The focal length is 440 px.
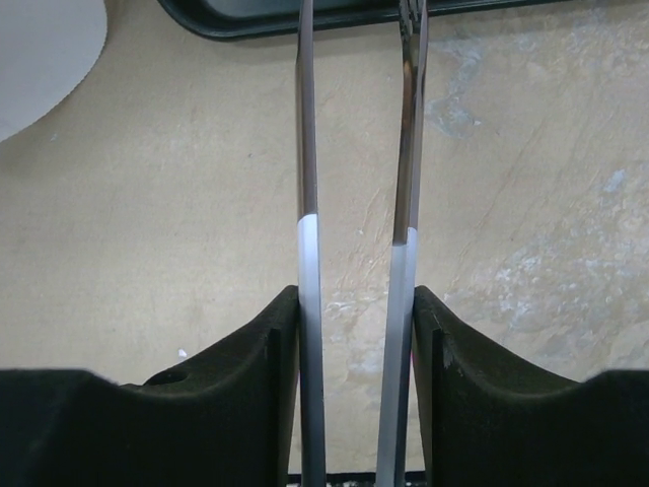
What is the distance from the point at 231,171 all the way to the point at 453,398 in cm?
22.2

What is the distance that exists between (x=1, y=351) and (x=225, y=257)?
167mm

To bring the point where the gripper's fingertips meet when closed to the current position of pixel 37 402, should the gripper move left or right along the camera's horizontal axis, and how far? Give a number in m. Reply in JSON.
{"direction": "left", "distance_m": 0.034}

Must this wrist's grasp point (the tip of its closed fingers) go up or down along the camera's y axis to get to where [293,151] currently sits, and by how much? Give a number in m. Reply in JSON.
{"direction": "up", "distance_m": 0.072}

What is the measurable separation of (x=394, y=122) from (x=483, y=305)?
0.424 ft

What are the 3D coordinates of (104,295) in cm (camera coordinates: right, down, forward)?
(-14.1, 3.4, 29.3)

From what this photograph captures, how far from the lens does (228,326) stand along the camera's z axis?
29.2 centimetres

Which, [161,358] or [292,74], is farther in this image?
[161,358]

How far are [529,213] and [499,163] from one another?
0.121 feet

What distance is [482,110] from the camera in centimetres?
25.0

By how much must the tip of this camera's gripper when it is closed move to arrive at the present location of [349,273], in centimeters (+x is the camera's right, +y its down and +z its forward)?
(0.5, 0.1, 12.9)

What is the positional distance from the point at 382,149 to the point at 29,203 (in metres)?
0.22

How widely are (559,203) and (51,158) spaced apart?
310mm

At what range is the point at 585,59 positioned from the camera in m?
0.24

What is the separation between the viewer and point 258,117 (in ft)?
0.86

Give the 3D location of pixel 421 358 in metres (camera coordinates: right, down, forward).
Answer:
(0.025, 0.030, 0.112)

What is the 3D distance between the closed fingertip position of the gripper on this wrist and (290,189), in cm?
13.4

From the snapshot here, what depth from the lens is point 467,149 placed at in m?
0.26

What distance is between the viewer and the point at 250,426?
0.07 m

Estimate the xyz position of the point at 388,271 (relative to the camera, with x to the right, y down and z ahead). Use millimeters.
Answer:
(41, 18, 276)

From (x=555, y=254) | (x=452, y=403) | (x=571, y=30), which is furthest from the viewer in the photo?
(x=555, y=254)

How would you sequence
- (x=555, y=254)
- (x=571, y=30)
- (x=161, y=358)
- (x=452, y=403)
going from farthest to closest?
(x=161, y=358) > (x=555, y=254) > (x=571, y=30) > (x=452, y=403)

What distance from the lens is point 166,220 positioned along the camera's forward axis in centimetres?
27.9

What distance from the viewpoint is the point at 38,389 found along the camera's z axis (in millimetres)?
36

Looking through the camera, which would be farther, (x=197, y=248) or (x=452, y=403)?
(x=197, y=248)

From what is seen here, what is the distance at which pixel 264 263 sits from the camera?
281mm
